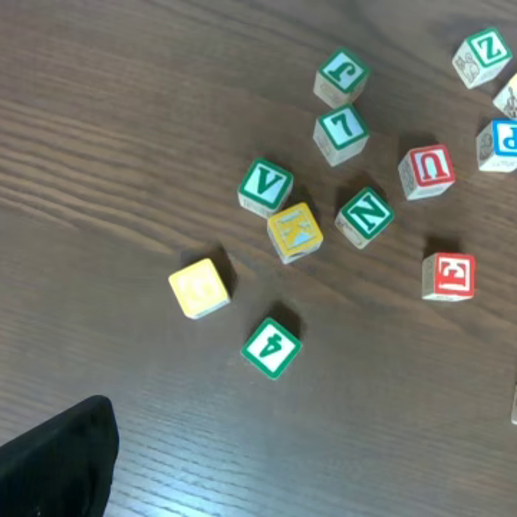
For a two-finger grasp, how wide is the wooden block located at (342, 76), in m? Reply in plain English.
The estimated width of the wooden block located at (342, 76) is 0.03 m.
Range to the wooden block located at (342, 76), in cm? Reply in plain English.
The wooden block located at (342, 76) appears at a camera distance of 35 cm.
